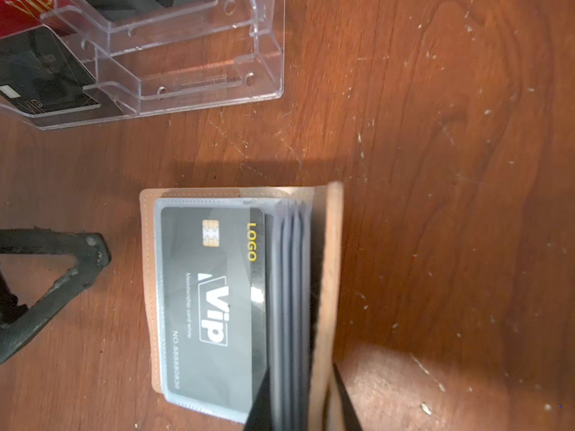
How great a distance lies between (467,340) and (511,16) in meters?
0.14

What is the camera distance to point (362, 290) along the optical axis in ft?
0.47

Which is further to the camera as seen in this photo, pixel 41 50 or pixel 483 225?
pixel 41 50

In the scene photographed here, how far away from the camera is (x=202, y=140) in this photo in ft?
0.59

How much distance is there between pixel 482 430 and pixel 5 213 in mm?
348

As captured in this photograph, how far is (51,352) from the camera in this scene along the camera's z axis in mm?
225

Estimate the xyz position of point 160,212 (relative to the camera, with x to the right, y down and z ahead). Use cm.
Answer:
(-6.0, -0.1, 14.3)

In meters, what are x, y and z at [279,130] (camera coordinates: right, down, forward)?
(-0.004, -0.044, 0.162)

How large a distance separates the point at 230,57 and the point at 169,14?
3.6cm

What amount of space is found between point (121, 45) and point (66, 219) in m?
0.13

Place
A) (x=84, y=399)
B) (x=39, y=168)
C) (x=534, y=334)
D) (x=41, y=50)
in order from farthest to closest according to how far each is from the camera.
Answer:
(x=39, y=168) → (x=84, y=399) → (x=41, y=50) → (x=534, y=334)

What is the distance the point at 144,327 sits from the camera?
19.4 cm

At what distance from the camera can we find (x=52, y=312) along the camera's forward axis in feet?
0.50

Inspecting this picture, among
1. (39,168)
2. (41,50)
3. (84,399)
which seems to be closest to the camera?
(41,50)

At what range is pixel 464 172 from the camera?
0.13m

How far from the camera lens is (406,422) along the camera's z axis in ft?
0.44

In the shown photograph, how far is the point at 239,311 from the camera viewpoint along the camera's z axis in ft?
0.43

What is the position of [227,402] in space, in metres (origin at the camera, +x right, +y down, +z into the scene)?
(-0.027, 0.080, 0.136)

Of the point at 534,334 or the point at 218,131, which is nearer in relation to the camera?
the point at 534,334

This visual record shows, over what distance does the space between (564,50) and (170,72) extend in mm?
204

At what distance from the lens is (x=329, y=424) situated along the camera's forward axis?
0.07m

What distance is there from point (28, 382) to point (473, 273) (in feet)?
1.03

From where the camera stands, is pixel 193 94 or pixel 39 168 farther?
pixel 39 168
